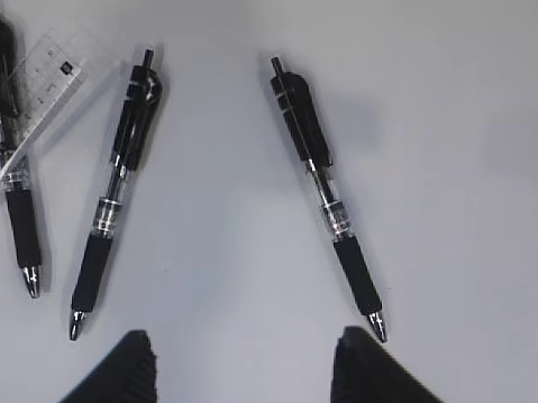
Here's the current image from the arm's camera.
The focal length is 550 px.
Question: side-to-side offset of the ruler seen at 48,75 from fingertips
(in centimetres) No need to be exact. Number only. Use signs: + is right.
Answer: -9

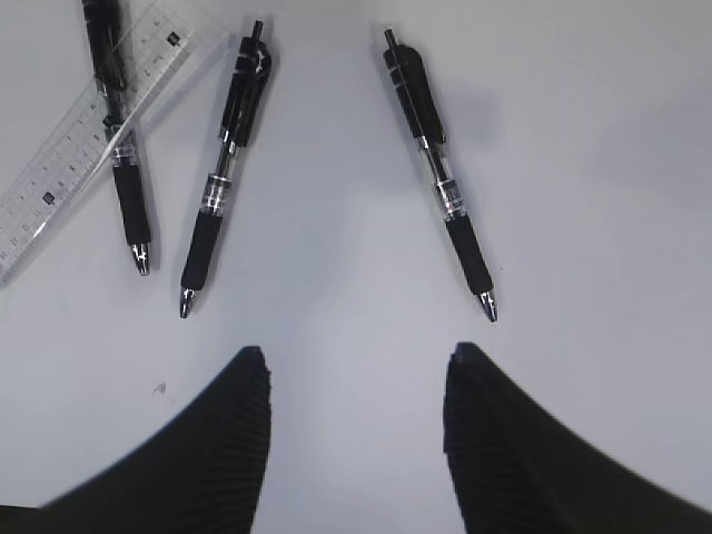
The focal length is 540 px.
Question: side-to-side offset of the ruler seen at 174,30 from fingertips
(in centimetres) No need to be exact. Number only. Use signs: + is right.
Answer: -8

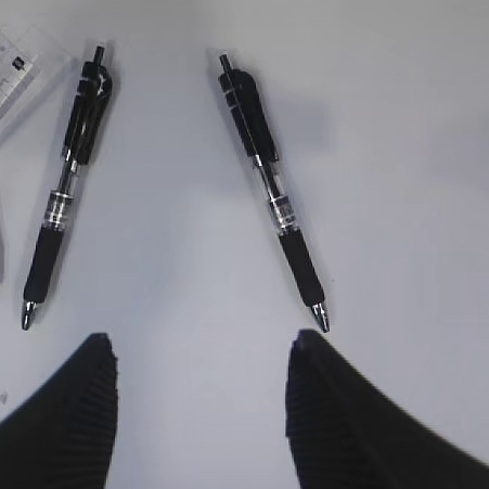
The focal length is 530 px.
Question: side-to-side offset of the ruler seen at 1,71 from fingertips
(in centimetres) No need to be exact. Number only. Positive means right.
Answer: -9

